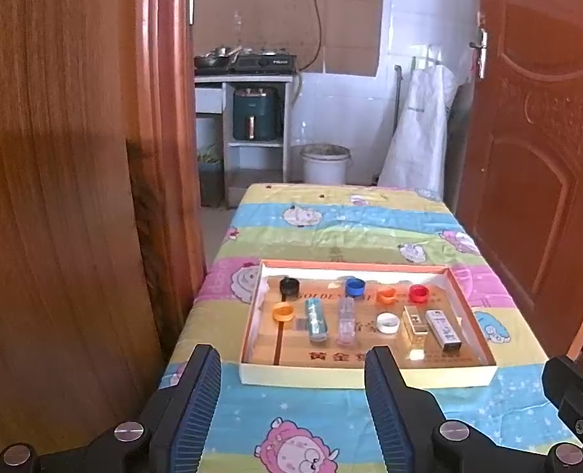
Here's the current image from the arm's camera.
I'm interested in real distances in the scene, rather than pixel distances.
| Euclidean the spot at <527, 274>–the spot at <57, 381> | 1094 mm |
| the spot at <371, 203> observed depth | 909 mm |
| the spot at <351, 142> → the spot at <225, 452> length | 2275 mm |
| closer to camera (the spot at <351, 142> vs the spot at <57, 381>) | the spot at <57, 381> |
| estimated depth of the spot at <325, 139> | 2411 mm |
| the spot at <527, 274> camera distance | 955 mm |
